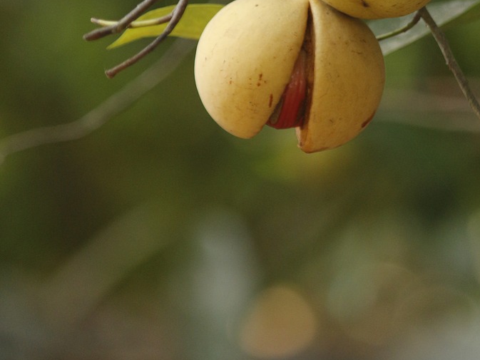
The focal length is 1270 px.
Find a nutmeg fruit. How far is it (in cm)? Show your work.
Position in the image: (289, 69)
Edge pixels: (197, 48), (383, 88)
Size in the image = sqrt((383 - 197)**2 + (88 - 48)**2) = 190 px
Real size ~ 6.5 cm
Distance = focal length * real size / size in the image = 1270 * 6.5 / 190 = 43.4 cm
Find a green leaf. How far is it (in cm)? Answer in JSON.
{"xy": [467, 11], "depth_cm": 53.3}
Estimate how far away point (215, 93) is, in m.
0.429
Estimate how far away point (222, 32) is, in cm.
43.0
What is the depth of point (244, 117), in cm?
43.0
